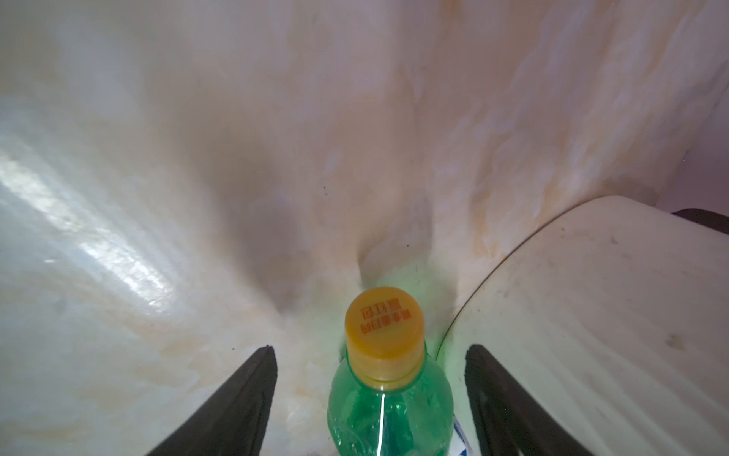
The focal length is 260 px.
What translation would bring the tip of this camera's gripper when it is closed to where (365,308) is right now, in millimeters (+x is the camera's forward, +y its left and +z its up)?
(3, 0, 18)

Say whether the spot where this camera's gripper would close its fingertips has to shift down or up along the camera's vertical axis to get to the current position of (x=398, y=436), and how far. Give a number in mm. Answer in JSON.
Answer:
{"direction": "down", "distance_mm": 32}

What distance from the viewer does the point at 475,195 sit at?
126 mm

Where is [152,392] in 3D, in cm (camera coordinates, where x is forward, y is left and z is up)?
(10.4, 8.8, -6.7)

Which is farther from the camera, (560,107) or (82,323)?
(560,107)

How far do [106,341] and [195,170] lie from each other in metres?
0.066

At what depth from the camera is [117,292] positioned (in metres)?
0.078

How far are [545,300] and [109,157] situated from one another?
0.625 feet

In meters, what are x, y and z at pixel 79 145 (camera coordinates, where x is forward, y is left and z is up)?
(0.058, 0.066, 0.015)

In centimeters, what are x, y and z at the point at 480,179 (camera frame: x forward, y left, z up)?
(12.1, -5.3, 1.7)

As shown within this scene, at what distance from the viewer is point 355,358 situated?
3.64 inches

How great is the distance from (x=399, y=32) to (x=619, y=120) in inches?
6.03

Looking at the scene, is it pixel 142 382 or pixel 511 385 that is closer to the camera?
pixel 511 385

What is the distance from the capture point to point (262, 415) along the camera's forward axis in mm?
86

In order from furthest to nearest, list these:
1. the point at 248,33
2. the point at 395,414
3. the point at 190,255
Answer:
the point at 395,414 > the point at 190,255 > the point at 248,33

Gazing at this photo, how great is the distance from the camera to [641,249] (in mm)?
138

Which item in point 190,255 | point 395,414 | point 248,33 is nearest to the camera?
point 248,33

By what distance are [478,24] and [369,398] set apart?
132 mm

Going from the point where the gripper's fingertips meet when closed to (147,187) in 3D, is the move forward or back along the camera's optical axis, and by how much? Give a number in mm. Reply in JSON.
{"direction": "back", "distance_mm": 27}

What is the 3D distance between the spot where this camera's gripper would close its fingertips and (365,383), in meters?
0.009

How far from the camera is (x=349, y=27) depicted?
68 mm

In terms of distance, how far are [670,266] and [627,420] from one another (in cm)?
7.4

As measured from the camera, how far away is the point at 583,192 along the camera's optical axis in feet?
0.563

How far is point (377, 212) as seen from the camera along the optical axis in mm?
105

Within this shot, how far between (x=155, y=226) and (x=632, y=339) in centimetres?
19.3

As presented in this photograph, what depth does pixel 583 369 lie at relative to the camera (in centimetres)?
12.1

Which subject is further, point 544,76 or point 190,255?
point 544,76
